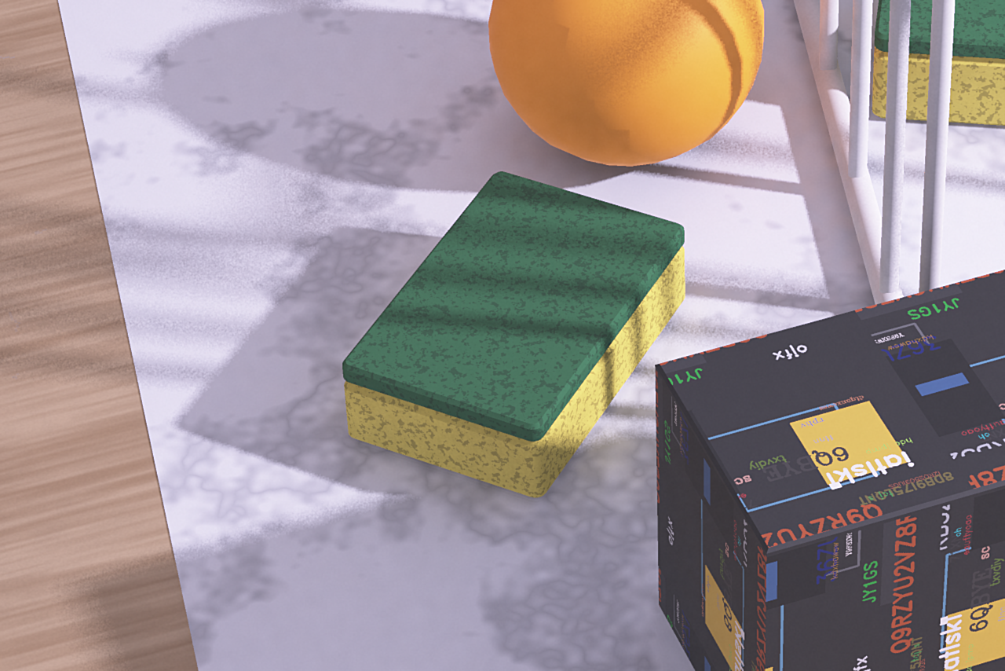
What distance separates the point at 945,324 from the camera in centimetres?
84.4

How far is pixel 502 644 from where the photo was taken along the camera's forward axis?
0.884 metres

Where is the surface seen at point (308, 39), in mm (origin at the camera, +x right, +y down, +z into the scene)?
(-57, -86, 1068)

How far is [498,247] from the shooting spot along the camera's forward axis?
3.130 ft

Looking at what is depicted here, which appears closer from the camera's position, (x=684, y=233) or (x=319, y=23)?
(x=684, y=233)

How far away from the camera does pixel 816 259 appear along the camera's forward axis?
98.6 cm

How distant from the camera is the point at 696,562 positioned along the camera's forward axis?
2.782 feet

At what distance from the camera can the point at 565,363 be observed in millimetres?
919

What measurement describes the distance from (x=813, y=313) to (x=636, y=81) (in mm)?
78

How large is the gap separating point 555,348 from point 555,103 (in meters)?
0.089

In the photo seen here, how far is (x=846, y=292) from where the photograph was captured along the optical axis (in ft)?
3.200

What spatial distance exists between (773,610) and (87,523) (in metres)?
0.202

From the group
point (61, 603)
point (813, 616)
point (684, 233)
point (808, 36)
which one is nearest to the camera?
point (813, 616)

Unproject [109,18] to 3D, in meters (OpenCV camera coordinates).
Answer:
(-0.116, -0.093, 1.080)

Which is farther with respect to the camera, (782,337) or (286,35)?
(286,35)

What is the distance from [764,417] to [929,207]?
8.7cm

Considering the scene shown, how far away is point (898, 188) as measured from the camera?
0.938 metres
